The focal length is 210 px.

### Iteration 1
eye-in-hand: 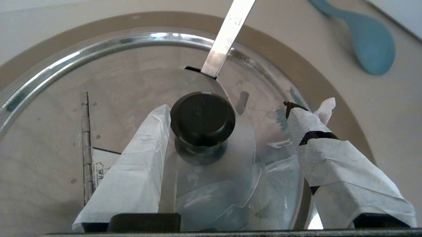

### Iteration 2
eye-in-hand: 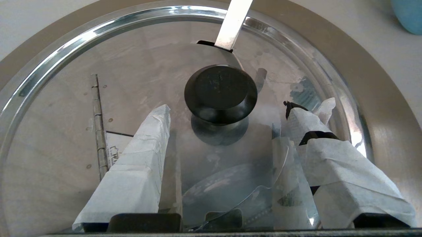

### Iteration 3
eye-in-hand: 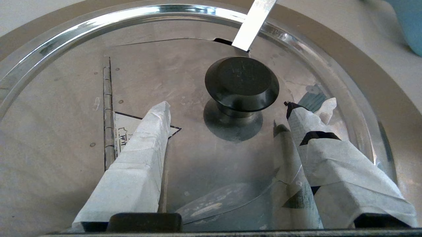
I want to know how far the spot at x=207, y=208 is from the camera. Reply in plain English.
The spot at x=207, y=208 sits 105 mm from the camera.
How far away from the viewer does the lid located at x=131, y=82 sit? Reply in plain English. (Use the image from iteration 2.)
The z-distance from the camera to the lid located at x=131, y=82 is 159 mm.
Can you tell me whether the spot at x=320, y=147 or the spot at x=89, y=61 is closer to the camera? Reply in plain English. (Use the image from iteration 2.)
Between the spot at x=320, y=147 and the spot at x=89, y=61, the one that comes first in depth is the spot at x=320, y=147.
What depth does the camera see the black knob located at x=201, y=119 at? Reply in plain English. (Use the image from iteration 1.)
The picture puts the black knob located at x=201, y=119 at a depth of 136 mm.
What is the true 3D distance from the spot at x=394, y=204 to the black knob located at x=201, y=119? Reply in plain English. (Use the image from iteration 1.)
The spot at x=394, y=204 and the black knob located at x=201, y=119 are 99 mm apart.
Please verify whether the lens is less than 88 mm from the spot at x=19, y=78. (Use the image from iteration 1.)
No.
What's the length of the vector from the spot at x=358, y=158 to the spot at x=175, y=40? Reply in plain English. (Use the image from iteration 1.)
The distance of the spot at x=358, y=158 from the spot at x=175, y=40 is about 183 mm.
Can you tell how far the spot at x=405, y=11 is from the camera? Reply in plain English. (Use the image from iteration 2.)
In camera coordinates, the spot at x=405, y=11 has a depth of 165 mm.
